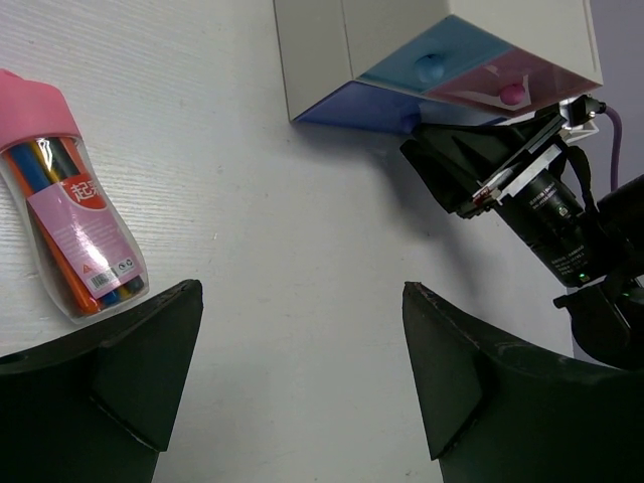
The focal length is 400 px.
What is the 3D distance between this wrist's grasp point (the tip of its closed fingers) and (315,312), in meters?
0.183

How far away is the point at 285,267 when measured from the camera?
12.47 inches

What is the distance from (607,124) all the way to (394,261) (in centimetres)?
50.5

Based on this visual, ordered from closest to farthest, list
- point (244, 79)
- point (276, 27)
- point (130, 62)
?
point (130, 62)
point (244, 79)
point (276, 27)

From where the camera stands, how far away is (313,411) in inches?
12.44

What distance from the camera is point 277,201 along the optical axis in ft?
1.049

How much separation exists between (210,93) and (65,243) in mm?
160

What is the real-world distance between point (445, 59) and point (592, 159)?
53.8 cm

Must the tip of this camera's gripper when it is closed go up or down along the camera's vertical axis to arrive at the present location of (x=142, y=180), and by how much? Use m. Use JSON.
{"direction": "up", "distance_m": 0.059}

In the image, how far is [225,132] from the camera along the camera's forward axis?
11.82 inches

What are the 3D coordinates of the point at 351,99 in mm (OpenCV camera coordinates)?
(28, -110, 298)

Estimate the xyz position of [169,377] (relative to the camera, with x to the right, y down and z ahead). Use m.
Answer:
(-0.044, 0.040, 0.118)

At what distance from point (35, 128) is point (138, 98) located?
3.30 inches

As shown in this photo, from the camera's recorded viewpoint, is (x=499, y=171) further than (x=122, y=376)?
Yes

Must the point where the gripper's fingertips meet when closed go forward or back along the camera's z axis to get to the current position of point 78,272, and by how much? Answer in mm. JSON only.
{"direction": "forward", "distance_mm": 45}

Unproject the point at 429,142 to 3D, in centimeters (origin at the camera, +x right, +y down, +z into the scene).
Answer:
(10.0, -9.0, 34.3)

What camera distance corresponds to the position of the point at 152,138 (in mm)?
267

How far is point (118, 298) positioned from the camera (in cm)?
20.5

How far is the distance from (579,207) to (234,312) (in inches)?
11.81

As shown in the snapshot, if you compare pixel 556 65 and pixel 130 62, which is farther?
pixel 556 65

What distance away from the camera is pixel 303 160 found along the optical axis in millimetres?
340

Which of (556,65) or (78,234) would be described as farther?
(556,65)

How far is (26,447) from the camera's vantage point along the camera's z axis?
63mm

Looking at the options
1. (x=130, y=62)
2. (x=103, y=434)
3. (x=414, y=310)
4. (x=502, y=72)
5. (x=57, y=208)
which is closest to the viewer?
(x=103, y=434)

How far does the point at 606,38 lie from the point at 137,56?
73.6cm

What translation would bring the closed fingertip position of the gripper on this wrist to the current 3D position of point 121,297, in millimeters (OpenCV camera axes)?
(-96, 11, 57)

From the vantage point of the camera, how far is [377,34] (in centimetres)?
24.1
